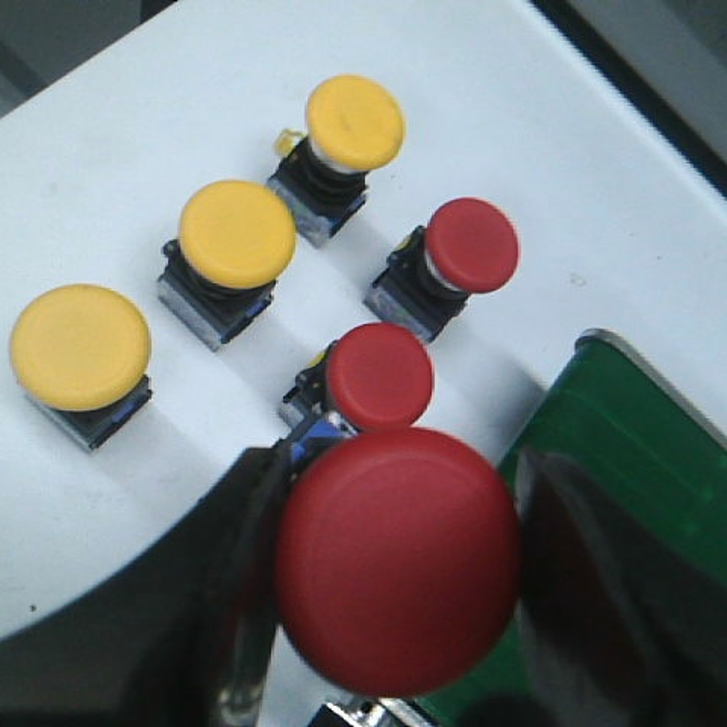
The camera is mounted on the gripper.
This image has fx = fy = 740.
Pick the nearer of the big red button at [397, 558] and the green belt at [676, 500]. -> The big red button.
